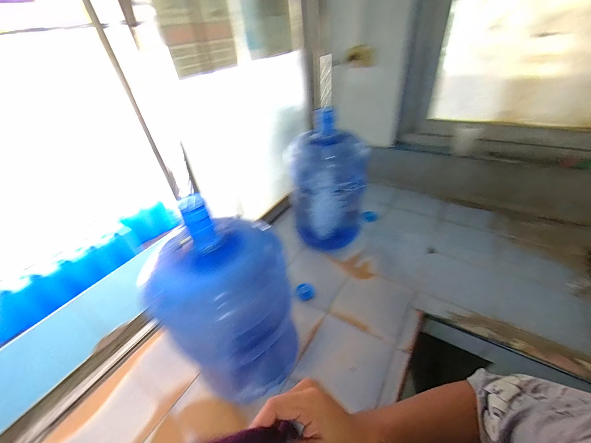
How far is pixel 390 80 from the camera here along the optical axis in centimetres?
100.8

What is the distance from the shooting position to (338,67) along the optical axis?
105.8 cm

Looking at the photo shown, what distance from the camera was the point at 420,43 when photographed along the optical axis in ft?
2.960

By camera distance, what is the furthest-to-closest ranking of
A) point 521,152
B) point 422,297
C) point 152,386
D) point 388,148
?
1. point 388,148
2. point 521,152
3. point 422,297
4. point 152,386

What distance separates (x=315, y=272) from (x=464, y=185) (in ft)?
2.461

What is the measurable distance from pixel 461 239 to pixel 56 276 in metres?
2.844

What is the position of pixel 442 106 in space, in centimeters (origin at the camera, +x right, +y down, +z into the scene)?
(60.7, -47.5, 103.9)

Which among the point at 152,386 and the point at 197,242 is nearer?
the point at 197,242

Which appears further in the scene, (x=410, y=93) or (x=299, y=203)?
(x=410, y=93)

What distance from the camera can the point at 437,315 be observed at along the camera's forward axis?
70.2 cm

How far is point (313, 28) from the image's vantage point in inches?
39.55

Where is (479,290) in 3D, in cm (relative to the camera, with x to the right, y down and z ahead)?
(61.2, 22.9, 83.8)

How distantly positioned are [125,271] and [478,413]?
988mm

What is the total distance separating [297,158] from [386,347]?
1.910 ft

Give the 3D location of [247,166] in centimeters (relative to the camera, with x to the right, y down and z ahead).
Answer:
(-26.6, -30.0, 138.9)

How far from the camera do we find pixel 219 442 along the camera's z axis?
0.238 m

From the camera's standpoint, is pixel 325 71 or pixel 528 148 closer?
pixel 325 71

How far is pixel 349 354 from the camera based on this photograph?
64.4cm

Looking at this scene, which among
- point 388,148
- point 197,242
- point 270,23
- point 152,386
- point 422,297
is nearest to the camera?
point 197,242

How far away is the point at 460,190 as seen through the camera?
1.098m

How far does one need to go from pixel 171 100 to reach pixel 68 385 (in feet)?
3.845

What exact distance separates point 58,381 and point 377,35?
149.7 cm

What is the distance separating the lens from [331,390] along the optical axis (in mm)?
599
